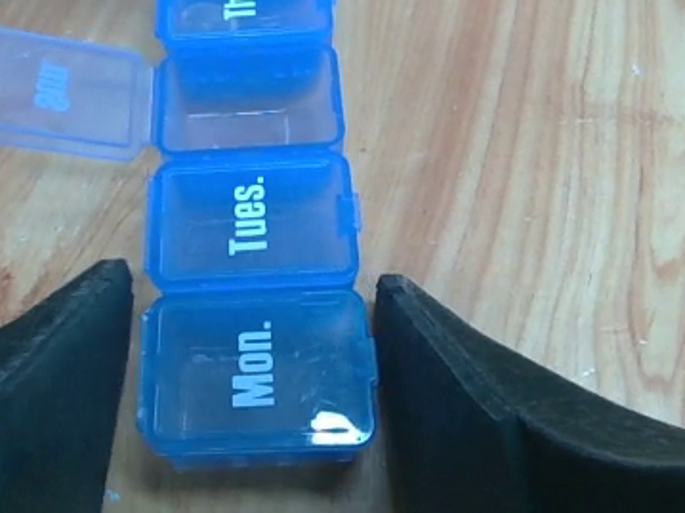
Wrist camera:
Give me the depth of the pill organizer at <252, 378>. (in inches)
4.9 in or so.
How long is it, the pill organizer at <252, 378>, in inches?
It's about 1.6 in long.
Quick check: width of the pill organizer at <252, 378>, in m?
It measures about 0.028 m.
